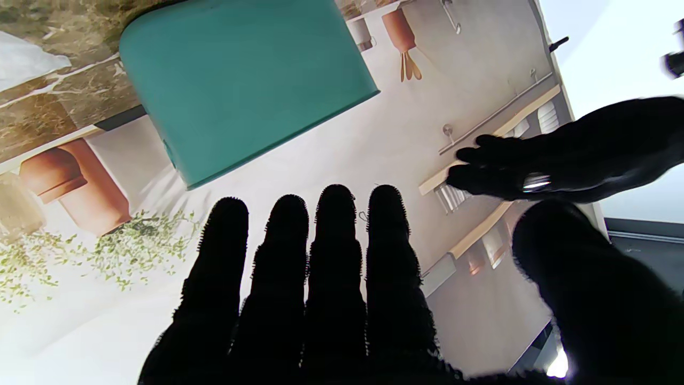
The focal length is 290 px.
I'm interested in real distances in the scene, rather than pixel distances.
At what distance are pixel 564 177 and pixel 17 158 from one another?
712mm

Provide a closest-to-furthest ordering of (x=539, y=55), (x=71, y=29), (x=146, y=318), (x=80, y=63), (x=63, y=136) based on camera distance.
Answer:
(x=71, y=29), (x=80, y=63), (x=63, y=136), (x=146, y=318), (x=539, y=55)

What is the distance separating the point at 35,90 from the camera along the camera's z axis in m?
0.272

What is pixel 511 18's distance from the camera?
2.939 feet

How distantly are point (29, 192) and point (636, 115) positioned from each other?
0.762 meters

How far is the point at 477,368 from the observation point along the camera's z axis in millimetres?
874

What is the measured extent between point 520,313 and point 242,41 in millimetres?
1115

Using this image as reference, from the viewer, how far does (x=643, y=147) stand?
0.722ft

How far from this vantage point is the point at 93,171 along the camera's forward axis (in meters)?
0.491

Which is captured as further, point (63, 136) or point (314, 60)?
point (63, 136)

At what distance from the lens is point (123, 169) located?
51.3 centimetres

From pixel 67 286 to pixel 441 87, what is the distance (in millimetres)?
921

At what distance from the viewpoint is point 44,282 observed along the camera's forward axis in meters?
0.475

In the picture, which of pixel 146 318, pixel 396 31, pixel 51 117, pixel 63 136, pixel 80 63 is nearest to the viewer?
pixel 80 63

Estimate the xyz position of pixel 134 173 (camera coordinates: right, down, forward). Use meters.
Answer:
(-0.353, -0.032, 0.521)

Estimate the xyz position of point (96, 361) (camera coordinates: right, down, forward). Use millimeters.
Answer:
(-418, 302, 511)

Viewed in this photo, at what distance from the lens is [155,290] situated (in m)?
0.548

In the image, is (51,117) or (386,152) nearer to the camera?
(51,117)

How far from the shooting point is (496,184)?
0.288 m

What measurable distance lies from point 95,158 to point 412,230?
2.276ft

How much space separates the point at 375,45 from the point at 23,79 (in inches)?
25.79

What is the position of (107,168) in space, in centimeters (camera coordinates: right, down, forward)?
(-38.9, -4.0, 50.1)
